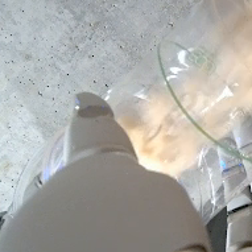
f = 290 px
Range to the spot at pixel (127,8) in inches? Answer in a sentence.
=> Measured from the camera, the spot at pixel (127,8) is 32.4 inches away.
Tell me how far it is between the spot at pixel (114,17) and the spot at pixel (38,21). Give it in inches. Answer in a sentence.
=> The spot at pixel (114,17) and the spot at pixel (38,21) sit about 6.7 inches from each other.
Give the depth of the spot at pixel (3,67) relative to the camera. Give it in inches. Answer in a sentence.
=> Seen from the camera, the spot at pixel (3,67) lies at a depth of 35.5 inches.
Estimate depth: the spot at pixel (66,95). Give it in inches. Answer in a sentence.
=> The spot at pixel (66,95) is at a depth of 36.0 inches.
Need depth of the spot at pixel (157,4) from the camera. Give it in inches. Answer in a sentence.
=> The camera's distance to the spot at pixel (157,4) comes out to 32.0 inches.
